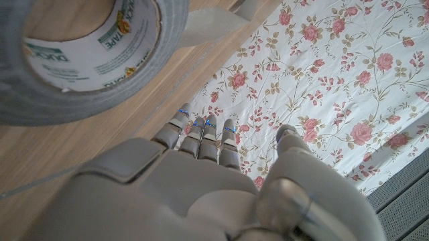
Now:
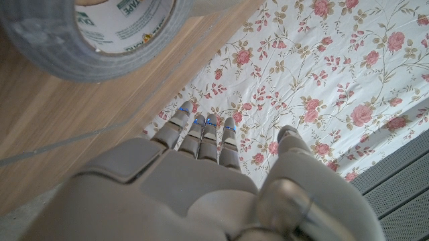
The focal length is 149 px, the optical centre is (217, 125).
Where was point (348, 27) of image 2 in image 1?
[338, 50]
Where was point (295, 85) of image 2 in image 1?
[292, 105]
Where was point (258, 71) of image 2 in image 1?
[254, 93]
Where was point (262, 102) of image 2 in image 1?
[260, 123]
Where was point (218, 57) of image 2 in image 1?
[214, 80]
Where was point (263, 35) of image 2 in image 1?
[256, 59]
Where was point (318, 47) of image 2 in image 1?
[311, 69]
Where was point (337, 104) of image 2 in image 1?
[335, 123]
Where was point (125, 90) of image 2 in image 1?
[114, 120]
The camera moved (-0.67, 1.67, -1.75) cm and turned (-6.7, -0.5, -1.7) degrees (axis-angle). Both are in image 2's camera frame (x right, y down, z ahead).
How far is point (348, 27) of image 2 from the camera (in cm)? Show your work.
In image 1: (338, 50)
Lens distortion: small, but non-square pixels can throw off triangulation
Depth by eye ≈ 58.4 cm
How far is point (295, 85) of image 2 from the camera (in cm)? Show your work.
In image 1: (292, 105)
Lens distortion: small
Corrected for the turn = (292, 105) rotated by (6.7, 0.5, 1.7) degrees = (296, 89)
Shift in y = 89 − 85 = 4 px, too small to triangulate
Depth by eye ≈ 64.9 cm
